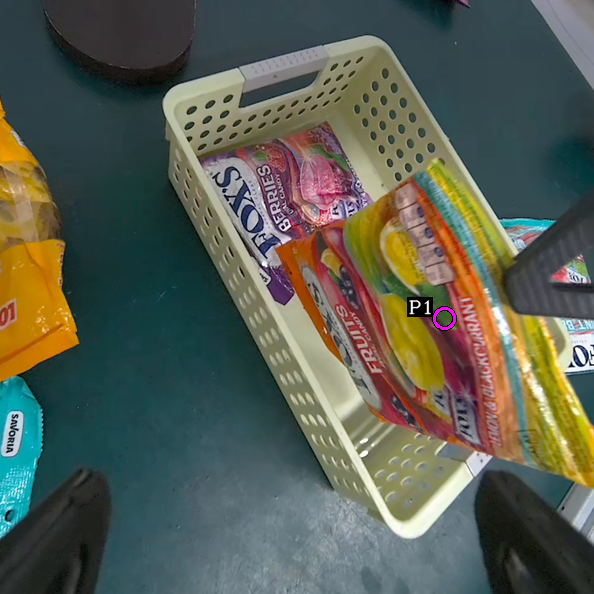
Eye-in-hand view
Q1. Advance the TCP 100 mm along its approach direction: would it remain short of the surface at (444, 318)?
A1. Nope.

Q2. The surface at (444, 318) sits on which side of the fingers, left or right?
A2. Right.

